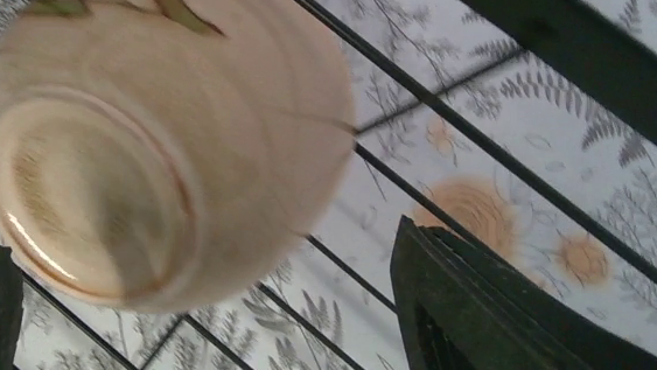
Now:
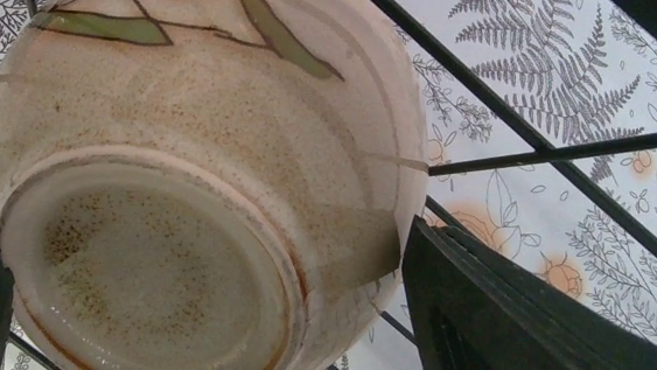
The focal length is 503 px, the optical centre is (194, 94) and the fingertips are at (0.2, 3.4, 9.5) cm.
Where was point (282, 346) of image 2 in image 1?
[174, 252]
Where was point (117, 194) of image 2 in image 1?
[55, 126]
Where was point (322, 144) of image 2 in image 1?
[196, 82]
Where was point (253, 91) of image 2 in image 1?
[146, 45]
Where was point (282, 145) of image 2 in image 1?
[164, 83]
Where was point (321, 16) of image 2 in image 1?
out of view
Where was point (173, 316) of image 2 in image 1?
[106, 229]
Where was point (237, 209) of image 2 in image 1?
[125, 129]
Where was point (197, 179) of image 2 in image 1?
[98, 108]
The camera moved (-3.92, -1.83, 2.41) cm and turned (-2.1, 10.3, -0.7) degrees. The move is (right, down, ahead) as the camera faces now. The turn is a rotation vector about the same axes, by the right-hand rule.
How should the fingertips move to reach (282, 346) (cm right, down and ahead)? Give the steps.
Same point in image 1: (174, 252)
Lens distortion: small
Corrected for the turn = (174, 252) rotated by (2.1, -10.3, 0.7) degrees = (81, 235)
Parallax in x = 81 - 282 = -201 px
Pixels from centre = 81 - 194 = -113 px
Depth = (focal length * move right - pixels from centre * move ahead) / parallax = (503 * (-3.92) - (-113) * 2.41) / (-201) = (-1971.76 - (-272.33)) / (-201) = -1699.43 / (-201) = 8.5 cm
Right of the camera = (x - centre x) * depth / focal length = (282 - 194) * 8.5 / 503 = 1.5 cm
Down from the camera = (y - centre y) * depth / focal length = (346 - 94) * 8.5 / 503 = 4.3 cm
From the fingertips = (right, down, depth) - fingertips = (1.5, 4.3, 8.5) - (0.2, 3.4, 9.5) = (1.3, 0.9, -1.0) cm
Would the fingertips close on that exact spot? yes
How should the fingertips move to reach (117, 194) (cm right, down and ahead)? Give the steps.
Same point in image 1: (55, 126)
Lens distortion: small
Corrected for the turn = (55, 126) rotated by (2.1, -10.3, 0.7) degrees = (-49, 107)
Parallax in x = -49 - 117 = -166 px
Pixels from centre = -49 - 194 = -243 px
Depth = (focal length * move right - pixels from centre * move ahead) / parallax = (503 * (-3.92) - (-243) * 2.41) / (-166) = (-1971.76 - (-585.63)) / (-166) = -1386.13 / (-166) = 8.4 cm
Right of the camera = (x - centre x) * depth / focal length = (117 - 194) * 8.4 / 503 = -1.3 cm
Down from the camera = (y - centre y) * depth / focal length = (194 - 94) * 8.4 / 503 = 1.7 cm
From the fingertips = (right, down, depth) - fingertips = (-1.3, 1.7, 8.4) - (0.2, 3.4, 9.5) = (-1.5, -1.7, -1.1) cm
Would the fingertips close on that exact spot? no
